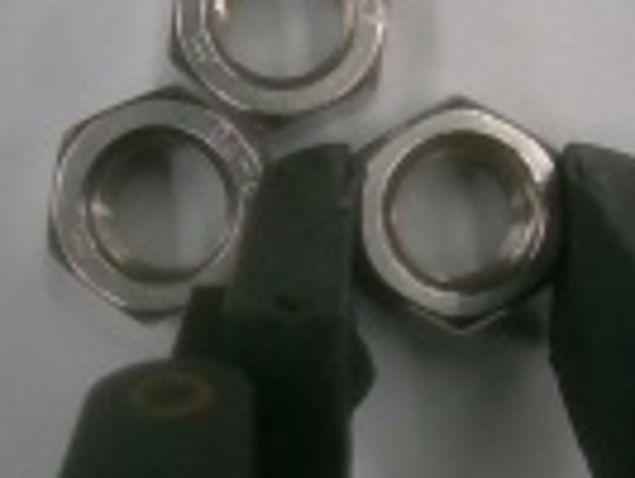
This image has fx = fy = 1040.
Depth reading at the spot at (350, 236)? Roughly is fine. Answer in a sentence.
It's roughly 81 millimetres from the lens.
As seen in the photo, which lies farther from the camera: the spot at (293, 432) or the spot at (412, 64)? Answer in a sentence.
That would be the spot at (412, 64).
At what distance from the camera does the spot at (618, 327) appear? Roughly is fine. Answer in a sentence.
Its depth is about 77 millimetres.
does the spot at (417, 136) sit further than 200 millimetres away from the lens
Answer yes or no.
No.
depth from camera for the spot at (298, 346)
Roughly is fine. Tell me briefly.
Estimated at 69 millimetres.
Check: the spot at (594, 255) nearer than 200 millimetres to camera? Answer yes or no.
Yes.
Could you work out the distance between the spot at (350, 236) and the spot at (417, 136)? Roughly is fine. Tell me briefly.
Around 13 millimetres.
